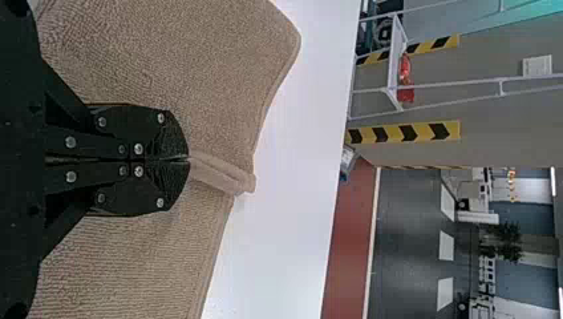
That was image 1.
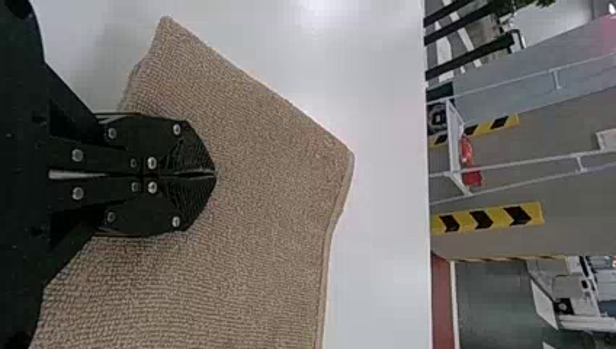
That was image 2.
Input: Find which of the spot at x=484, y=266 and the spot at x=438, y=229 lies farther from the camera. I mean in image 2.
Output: the spot at x=484, y=266
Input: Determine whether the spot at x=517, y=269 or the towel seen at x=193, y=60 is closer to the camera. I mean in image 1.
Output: the towel seen at x=193, y=60
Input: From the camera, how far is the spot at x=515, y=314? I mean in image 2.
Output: approximately 3.51 m
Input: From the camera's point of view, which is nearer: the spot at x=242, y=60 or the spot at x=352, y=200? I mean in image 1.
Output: the spot at x=242, y=60
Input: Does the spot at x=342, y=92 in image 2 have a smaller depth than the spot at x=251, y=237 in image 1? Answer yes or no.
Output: no
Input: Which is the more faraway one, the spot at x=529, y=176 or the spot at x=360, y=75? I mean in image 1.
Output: the spot at x=529, y=176
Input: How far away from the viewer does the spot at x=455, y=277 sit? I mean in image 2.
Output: approximately 2.51 m
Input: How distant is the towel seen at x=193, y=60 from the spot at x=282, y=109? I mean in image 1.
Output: approximately 0.12 m
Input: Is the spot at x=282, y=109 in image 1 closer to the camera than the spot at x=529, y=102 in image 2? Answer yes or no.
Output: yes
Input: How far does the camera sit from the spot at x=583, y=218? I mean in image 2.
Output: approximately 1.59 m
